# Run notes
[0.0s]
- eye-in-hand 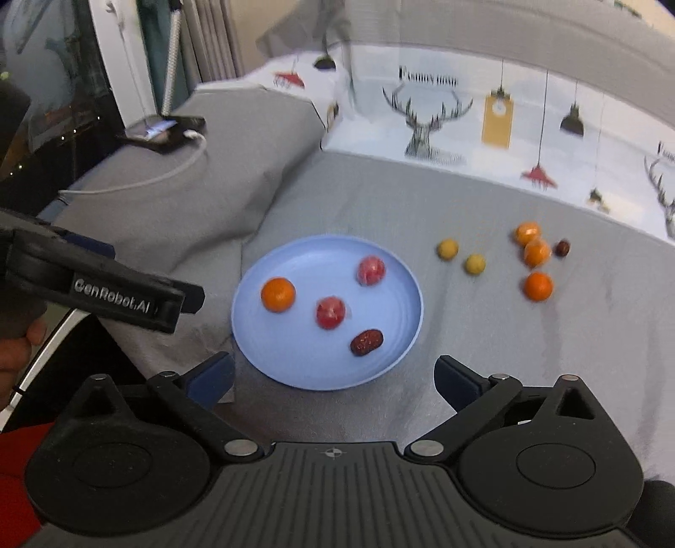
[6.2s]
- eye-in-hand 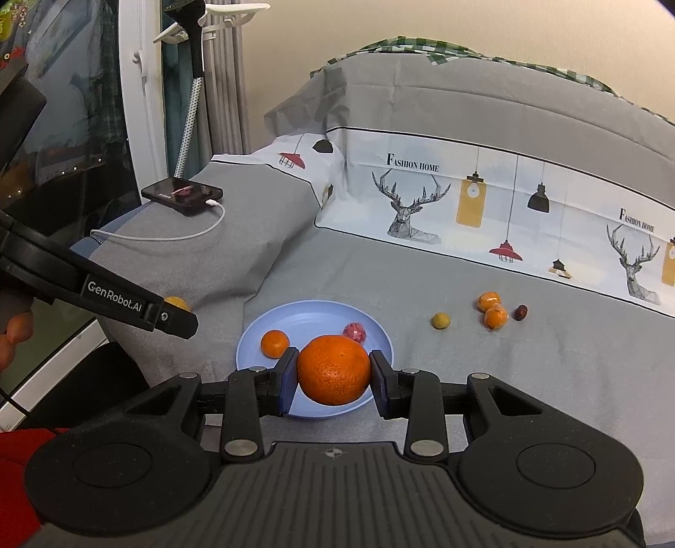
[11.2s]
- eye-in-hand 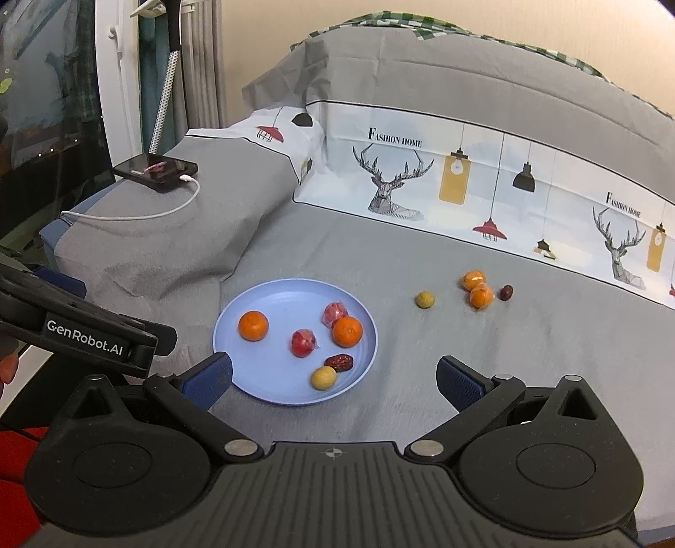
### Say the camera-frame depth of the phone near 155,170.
397 mm

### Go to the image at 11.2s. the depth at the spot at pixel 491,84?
545 mm

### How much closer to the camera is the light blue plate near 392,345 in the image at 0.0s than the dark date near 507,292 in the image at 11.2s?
162 mm

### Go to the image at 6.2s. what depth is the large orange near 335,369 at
121 mm

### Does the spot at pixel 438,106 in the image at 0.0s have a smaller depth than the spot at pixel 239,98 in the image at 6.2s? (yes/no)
yes

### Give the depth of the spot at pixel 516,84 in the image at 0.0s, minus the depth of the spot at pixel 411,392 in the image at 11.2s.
126 mm

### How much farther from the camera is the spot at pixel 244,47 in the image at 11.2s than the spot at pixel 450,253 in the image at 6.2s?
209 mm

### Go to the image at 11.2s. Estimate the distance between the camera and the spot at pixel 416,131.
653 mm

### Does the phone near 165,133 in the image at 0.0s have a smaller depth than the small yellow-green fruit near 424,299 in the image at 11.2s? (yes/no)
yes

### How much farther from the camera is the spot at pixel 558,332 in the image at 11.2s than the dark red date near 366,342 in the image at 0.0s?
112 mm

